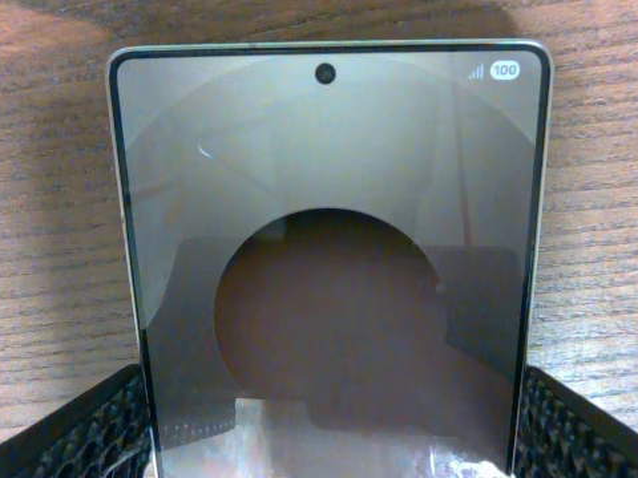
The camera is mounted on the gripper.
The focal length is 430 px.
**I need the offset from my fingertips to the phone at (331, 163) along my own left/right, up/down and forward/back axes. Give it in inches. Answer in a sentence.**
Head 0.0 inches to the right, 1.9 inches up and 0.3 inches forward.

